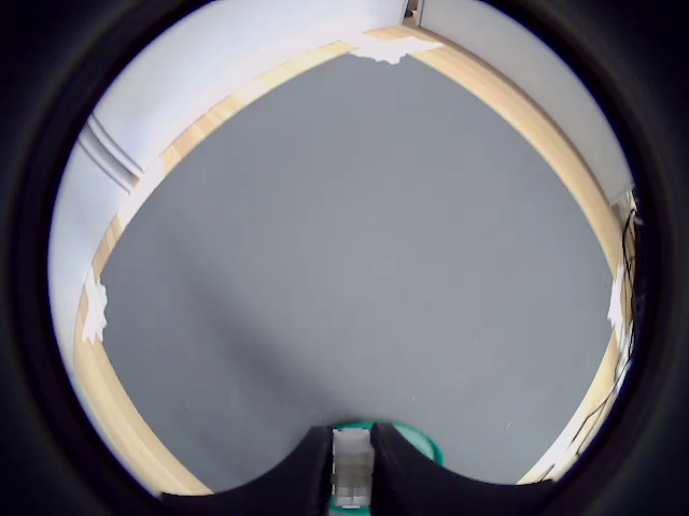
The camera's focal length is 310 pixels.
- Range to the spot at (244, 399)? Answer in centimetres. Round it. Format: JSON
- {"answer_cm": 14}
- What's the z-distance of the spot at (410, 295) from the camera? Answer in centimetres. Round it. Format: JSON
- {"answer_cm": 16}
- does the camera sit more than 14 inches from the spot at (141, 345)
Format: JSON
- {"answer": false}
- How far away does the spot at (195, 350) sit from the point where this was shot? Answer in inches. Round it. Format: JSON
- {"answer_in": 6}
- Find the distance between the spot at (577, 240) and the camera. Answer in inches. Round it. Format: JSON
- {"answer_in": 7}
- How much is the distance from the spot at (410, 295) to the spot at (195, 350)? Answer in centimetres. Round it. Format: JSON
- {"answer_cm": 13}
